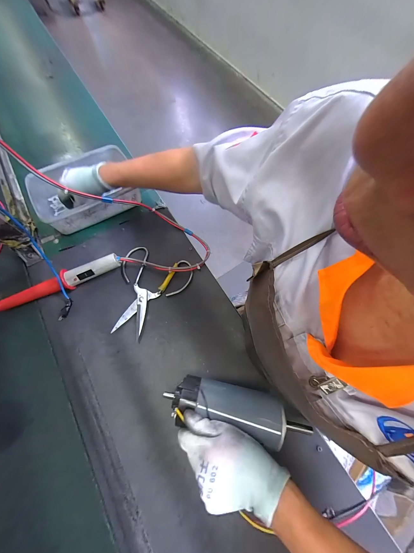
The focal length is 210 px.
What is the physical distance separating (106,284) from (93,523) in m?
0.39

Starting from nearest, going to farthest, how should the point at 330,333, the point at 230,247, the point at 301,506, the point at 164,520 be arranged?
1. the point at 330,333
2. the point at 301,506
3. the point at 164,520
4. the point at 230,247

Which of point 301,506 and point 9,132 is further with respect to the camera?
point 9,132

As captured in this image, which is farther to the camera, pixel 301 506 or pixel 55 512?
pixel 55 512

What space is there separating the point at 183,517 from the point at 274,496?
186 millimetres

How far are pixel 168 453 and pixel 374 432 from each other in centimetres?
30.8

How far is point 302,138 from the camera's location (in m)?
0.19

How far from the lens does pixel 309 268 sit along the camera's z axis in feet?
0.69

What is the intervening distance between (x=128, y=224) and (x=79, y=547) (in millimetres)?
565

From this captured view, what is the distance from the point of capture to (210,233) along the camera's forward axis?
4.708 feet

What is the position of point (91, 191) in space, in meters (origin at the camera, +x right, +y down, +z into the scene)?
(-0.238, -0.175, 0.430)

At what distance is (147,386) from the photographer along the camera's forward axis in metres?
0.38

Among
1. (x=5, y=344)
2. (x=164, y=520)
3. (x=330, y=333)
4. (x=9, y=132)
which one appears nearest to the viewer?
(x=330, y=333)

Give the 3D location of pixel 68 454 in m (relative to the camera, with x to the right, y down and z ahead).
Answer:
(-0.228, 0.291, 0.334)

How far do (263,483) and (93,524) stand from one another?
283mm

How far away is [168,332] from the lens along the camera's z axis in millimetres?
410

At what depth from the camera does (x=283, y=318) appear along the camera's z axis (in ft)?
0.78

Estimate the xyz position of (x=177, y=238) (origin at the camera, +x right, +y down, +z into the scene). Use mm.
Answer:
(-73, -94, 512)

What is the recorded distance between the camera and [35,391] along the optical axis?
1.219 feet

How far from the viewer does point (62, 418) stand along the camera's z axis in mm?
357

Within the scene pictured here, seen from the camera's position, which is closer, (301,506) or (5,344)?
(301,506)

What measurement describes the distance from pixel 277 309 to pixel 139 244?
1.300 feet

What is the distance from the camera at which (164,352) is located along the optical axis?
397 millimetres
